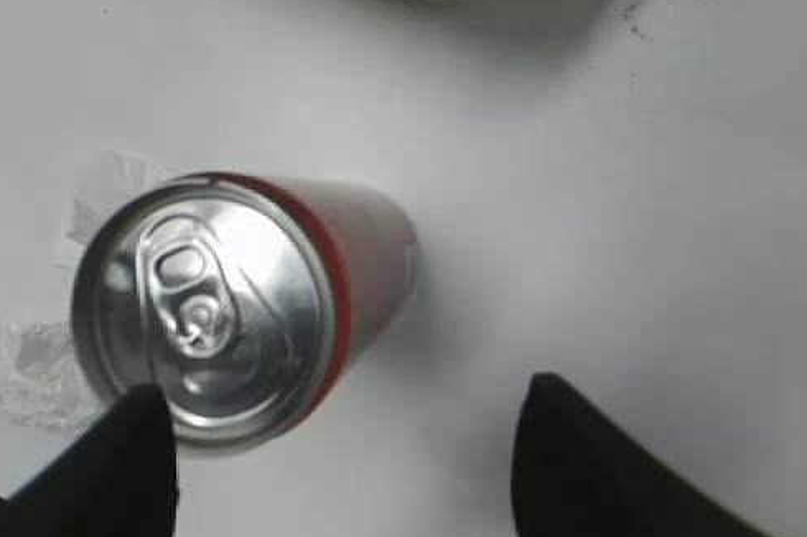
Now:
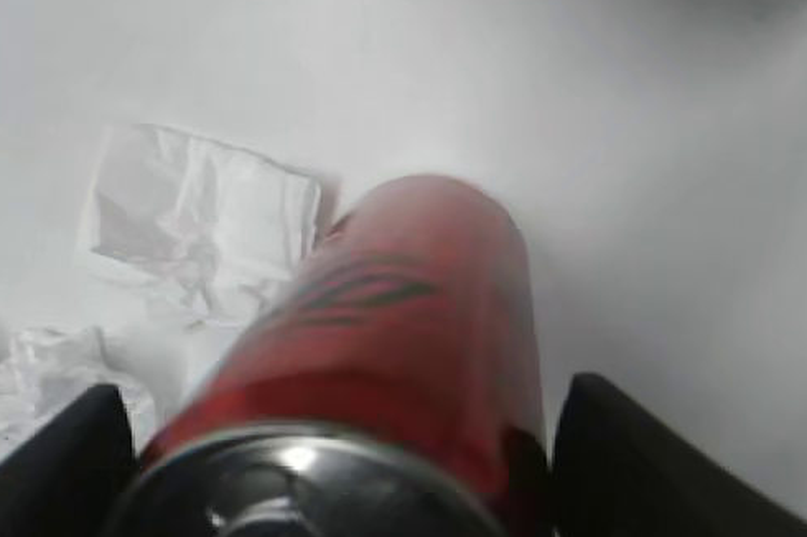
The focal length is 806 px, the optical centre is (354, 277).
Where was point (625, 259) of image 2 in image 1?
[469, 244]
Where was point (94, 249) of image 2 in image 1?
[68, 235]
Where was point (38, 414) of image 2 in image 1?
[18, 377]
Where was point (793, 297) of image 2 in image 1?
[593, 267]
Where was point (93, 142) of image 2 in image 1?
[76, 172]
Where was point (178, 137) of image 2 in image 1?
[138, 165]
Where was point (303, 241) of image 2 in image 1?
hidden
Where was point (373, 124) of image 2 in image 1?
[282, 149]
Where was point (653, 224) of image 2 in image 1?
[487, 216]
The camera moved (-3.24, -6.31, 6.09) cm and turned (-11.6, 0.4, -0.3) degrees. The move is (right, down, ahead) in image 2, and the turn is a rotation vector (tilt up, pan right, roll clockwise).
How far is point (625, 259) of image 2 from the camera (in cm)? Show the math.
Match in image 1: (469, 244)
Lens distortion: small
Corrected for the turn = (469, 244) rotated by (11.6, -0.4, 0.3) degrees = (467, 78)
Shift in y = 78 − 259 = -181 px
Pixels from centre = 78 − 277 = -199 px
Depth = (focal length × move down − pixels from centre × move ahead) / shift = (806 × (-6.31) − (-199) × 6.09) / (-181) = (-5085.86 − (-1211.91)) / (-181) = -3873.95 / (-181) = 21.4 cm
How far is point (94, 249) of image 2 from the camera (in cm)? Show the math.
Match in image 1: (68, 235)
Lens distortion: small
Corrected for the turn = (68, 235) rotated by (11.6, -0.4, 0.3) degrees = (53, 65)
Shift in y = 65 − 249 = -184 px
Pixels from centre = 65 − 277 = -212 px
Depth = (focal length × move down − pixels from centre × move ahead) / shift = (806 × (-6.31) − (-212) × 6.09) / (-184) = (-5085.86 − (-1291.08)) / (-184) = -3794.78 / (-184) = 20.6 cm
